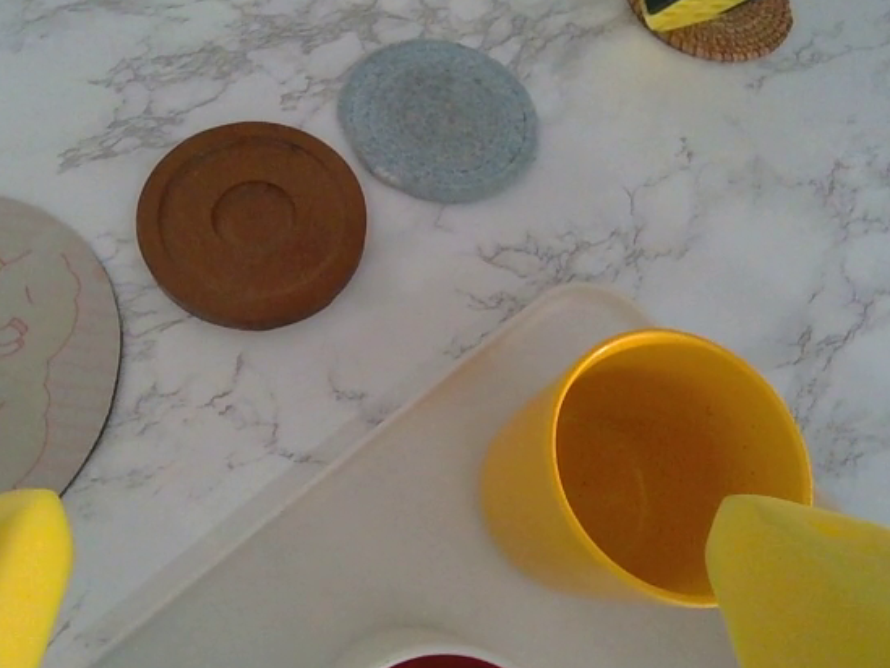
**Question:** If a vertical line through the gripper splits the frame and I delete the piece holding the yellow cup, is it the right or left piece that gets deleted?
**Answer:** right

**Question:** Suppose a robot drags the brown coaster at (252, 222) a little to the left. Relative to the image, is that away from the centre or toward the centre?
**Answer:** away from the centre

